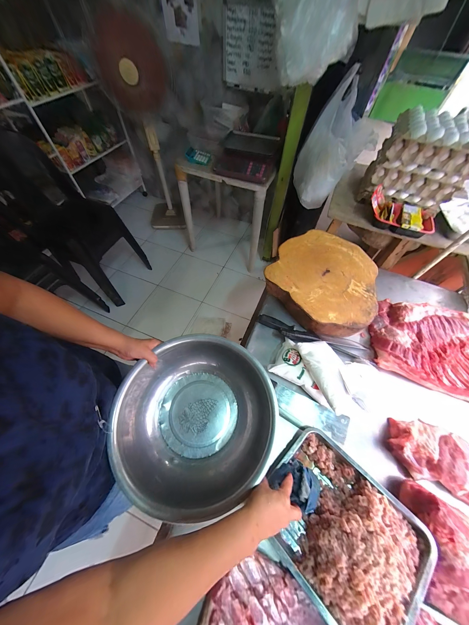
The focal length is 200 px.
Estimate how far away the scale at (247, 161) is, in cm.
118.5
